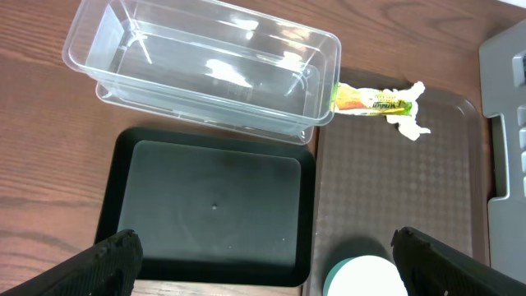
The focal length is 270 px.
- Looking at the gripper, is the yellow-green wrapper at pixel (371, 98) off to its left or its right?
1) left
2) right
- 2)
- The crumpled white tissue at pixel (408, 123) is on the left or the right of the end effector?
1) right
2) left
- 1)
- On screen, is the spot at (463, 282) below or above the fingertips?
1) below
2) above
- 1)
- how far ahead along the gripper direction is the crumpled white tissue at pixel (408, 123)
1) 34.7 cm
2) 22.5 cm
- 1)
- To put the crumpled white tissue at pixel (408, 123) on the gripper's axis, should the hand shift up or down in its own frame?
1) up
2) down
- 2)
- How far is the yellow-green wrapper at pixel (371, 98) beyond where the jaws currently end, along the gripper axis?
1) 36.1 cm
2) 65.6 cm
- 1)
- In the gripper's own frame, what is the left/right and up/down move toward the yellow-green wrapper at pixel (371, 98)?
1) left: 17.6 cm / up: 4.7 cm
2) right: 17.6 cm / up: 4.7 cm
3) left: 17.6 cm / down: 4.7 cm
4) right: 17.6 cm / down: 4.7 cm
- 4)
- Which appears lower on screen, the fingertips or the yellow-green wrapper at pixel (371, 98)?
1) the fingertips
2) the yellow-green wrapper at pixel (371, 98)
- 1)
